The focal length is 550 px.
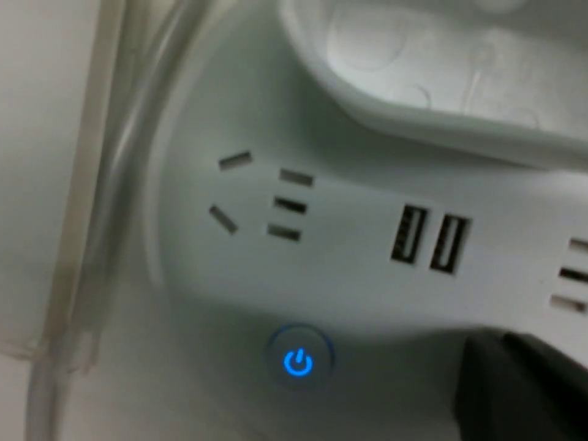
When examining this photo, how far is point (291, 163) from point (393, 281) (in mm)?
34

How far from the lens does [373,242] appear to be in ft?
0.397

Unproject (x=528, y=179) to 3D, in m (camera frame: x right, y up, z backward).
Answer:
(0.049, 0.009, -0.115)

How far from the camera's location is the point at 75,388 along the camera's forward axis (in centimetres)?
17.1

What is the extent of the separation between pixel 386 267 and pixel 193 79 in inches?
2.33

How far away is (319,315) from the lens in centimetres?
12.5

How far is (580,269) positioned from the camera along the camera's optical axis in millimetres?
117

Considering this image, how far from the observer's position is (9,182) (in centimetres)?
12.2

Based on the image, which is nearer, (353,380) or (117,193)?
(353,380)

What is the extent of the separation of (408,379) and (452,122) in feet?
0.189

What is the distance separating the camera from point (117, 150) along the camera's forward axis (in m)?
0.140

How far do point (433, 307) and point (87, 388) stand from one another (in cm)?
11.1

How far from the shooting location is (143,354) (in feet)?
0.548

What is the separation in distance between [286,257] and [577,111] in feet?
0.225

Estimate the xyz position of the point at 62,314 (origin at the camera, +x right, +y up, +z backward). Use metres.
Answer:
(-0.054, -0.022, -0.131)

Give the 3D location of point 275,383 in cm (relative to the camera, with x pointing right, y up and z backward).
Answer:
(-0.4, -3.8, -12.9)

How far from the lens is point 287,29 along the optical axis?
0.118 m

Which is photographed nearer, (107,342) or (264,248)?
(264,248)

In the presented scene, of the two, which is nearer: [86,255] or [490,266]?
[490,266]

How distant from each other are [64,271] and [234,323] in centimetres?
4.0

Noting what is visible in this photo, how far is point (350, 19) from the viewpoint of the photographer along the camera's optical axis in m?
0.120
